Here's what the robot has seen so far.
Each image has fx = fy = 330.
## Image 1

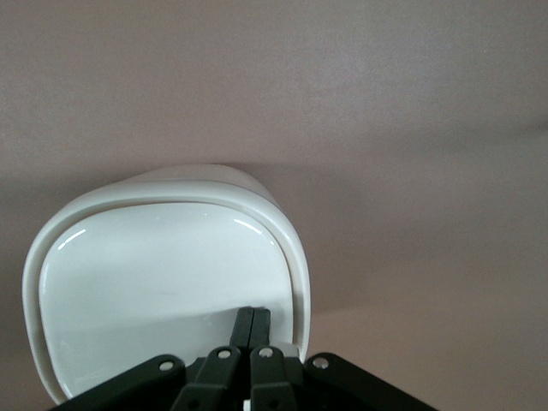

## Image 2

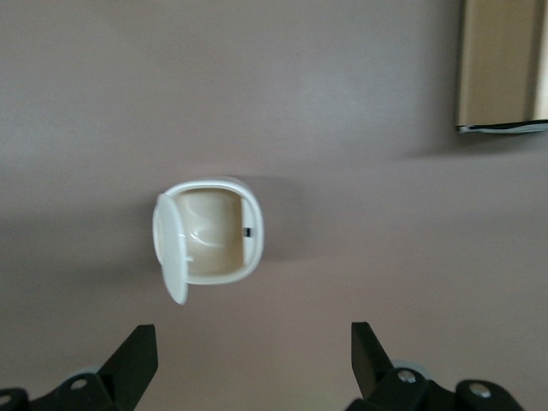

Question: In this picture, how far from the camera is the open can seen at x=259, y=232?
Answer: 16.0 inches

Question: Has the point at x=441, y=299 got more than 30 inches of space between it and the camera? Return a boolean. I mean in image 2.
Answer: false

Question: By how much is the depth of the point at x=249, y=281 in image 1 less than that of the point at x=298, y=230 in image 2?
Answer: 15.8 inches

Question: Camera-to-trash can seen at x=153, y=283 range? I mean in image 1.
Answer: 5.6 inches

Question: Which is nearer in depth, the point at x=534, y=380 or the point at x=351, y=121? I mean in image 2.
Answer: the point at x=351, y=121

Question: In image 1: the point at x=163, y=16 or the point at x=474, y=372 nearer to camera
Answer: the point at x=163, y=16

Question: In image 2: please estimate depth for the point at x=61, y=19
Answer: 18.3 inches

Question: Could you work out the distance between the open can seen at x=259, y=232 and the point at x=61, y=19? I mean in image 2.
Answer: 16.3 inches

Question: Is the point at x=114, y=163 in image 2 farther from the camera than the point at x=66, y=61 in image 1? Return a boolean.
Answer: true

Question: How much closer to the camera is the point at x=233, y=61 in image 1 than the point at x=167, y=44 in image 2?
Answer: 9.2 inches

